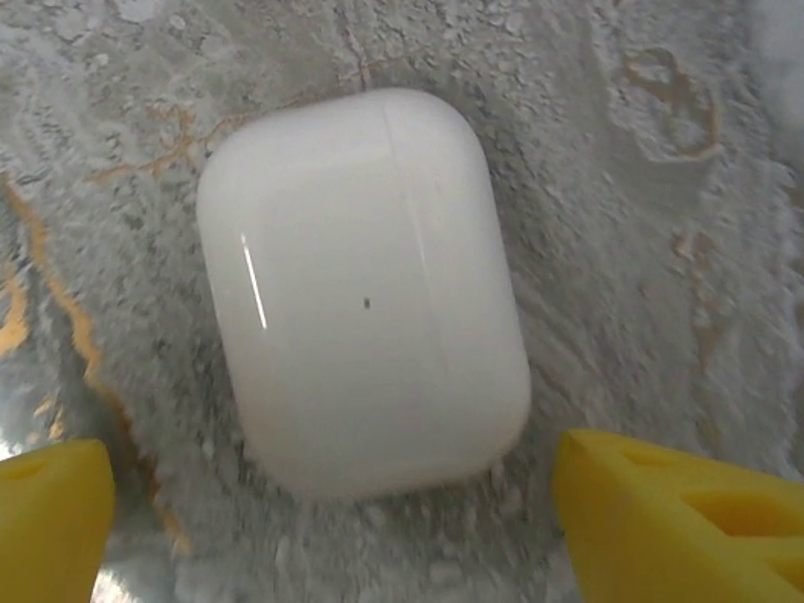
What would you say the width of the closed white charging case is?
43 millimeters.
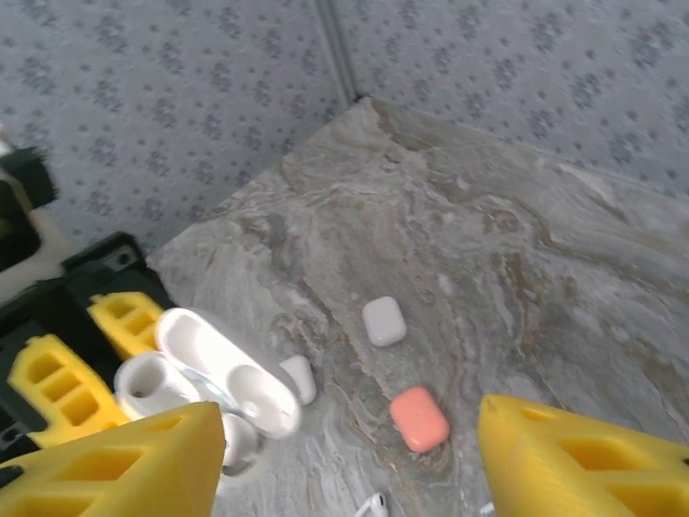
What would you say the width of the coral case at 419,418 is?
45 millimeters.
